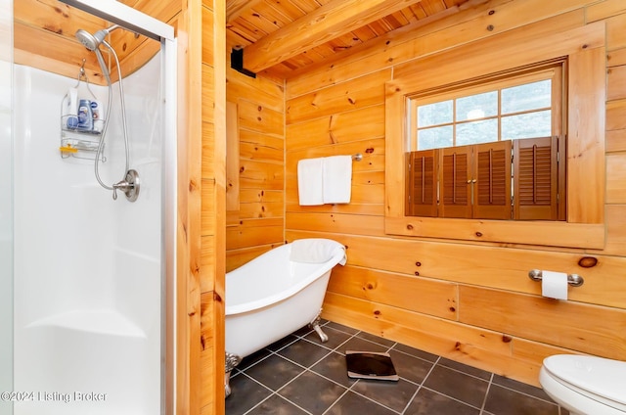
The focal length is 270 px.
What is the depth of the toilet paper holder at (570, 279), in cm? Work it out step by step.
Edge pixels: (528, 274), (584, 281)
True span ≈ 29.5 cm
Span in pixels = √((584 - 528)² + (281 - 274)²) = 56 px
Distance from the camera = focal length × true span / span in pixels = 270 × 29.5 / 56 = 142.2 cm
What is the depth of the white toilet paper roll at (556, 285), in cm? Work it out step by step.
Edge pixels: (554, 271), (554, 299)
True span ≈ 14.5 cm
Span in pixels = 299 - 271 = 28 px
Distance from the camera = focal length × true span / span in pixels = 270 × 14.5 / 28 = 139.8 cm
